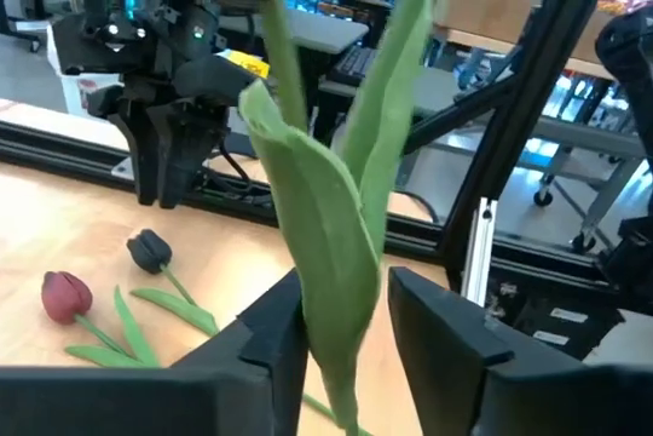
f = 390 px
**Question:** Distance, please: fingertips to the leaf located at (142, 349). Measure in cm.
**Answer:** 28.5

**Question:** What's the remaining forward stroke to the near-black flower located at (150, 250) in cm?
**Answer:** 27.0

**Question:** How far should the hand move laterally to line up with the near-black flower located at (150, 250) in cm? Use signs: + is right.
**Answer:** -17.5

